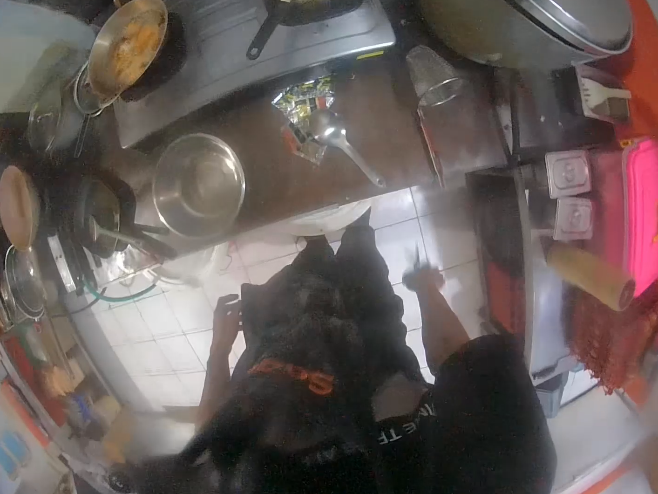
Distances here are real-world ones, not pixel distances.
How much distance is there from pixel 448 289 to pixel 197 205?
1251 millimetres

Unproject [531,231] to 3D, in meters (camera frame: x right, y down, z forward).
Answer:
(0.579, -0.048, 0.672)

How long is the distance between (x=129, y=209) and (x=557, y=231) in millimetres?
1191

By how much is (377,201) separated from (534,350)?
0.931 m

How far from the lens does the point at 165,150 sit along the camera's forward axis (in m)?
0.585

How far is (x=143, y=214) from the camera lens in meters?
0.710

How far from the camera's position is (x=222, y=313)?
581 mm

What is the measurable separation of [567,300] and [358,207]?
0.771 meters

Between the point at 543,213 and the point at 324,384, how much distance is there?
763mm

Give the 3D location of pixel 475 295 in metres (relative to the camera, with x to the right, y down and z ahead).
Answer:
(0.741, 0.244, 1.304)

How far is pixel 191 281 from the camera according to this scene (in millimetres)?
1032

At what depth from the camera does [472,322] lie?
134.6 centimetres

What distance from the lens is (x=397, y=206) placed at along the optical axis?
131.1 centimetres

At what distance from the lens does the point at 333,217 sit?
91.0 cm

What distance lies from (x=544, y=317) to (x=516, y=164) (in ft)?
1.659

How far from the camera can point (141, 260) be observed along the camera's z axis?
0.737 metres

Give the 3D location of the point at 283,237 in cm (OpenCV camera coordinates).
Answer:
(-22.3, -4.4, 138.8)

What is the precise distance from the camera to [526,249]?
2.309 ft
